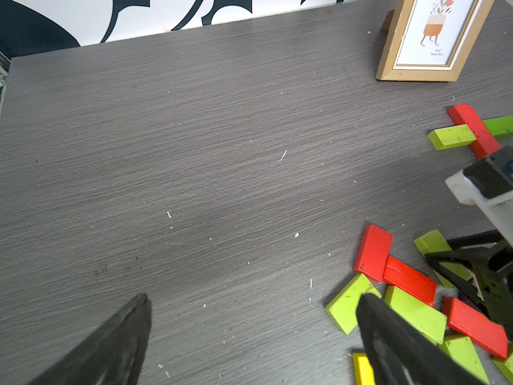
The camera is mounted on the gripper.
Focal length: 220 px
The camera is separated from the lime green block at x=342, y=307 by 24cm.
Seen from the camera, the red block at x=402, y=276 lies at a depth of 26cm.
The red block at x=402, y=276 measures 3cm across.
